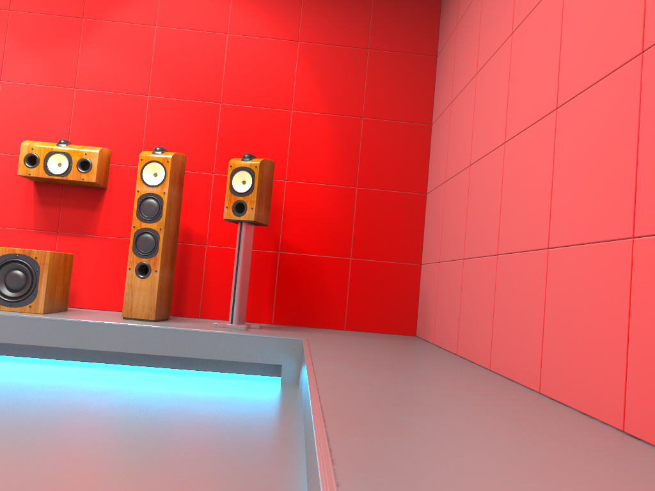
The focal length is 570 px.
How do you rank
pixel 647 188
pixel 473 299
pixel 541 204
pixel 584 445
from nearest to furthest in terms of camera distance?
pixel 584 445 → pixel 647 188 → pixel 541 204 → pixel 473 299

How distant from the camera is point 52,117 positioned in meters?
3.89

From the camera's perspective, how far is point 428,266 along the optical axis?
375 cm

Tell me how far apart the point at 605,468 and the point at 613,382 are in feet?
1.52

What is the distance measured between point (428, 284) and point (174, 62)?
232cm

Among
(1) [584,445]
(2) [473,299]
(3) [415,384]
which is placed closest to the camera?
(1) [584,445]

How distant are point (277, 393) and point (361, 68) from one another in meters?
2.39

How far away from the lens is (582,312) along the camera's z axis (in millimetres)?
1708

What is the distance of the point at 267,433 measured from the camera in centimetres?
208

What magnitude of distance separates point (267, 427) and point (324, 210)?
2.04m

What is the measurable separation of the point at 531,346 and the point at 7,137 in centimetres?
360

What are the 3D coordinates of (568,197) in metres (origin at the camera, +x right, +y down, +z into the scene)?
(0.79, -0.16, 1.87)

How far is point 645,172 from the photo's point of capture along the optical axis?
1.45 metres

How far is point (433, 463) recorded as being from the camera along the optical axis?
1045 millimetres

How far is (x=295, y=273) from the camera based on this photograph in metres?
3.92

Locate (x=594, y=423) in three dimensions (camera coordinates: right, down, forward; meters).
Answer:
(0.72, 0.48, 1.53)

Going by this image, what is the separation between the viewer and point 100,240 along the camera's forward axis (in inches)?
152

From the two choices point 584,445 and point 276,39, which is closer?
point 584,445

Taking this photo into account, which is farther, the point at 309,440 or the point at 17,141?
the point at 17,141

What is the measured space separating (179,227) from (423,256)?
66.7 inches

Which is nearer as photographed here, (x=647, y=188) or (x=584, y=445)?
(x=584, y=445)

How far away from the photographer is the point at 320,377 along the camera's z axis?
1889mm

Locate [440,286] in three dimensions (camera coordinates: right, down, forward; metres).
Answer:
(0.68, 0.25, 3.40)
